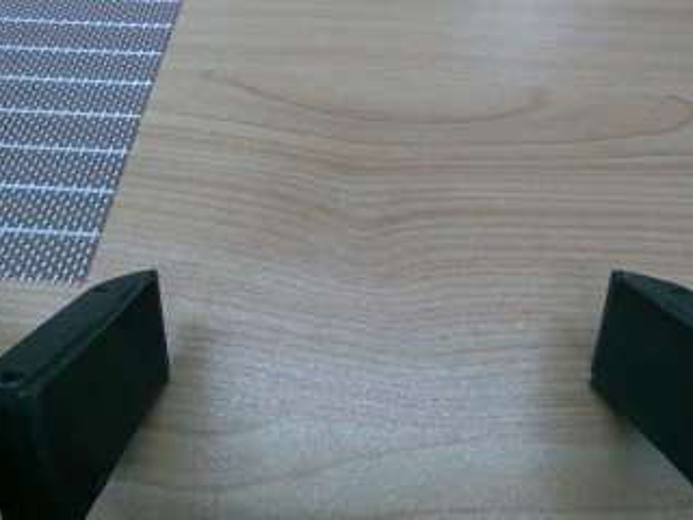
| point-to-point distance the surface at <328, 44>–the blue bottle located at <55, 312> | blue bottle not found |
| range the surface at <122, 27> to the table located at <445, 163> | 11 cm |
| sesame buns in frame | false |
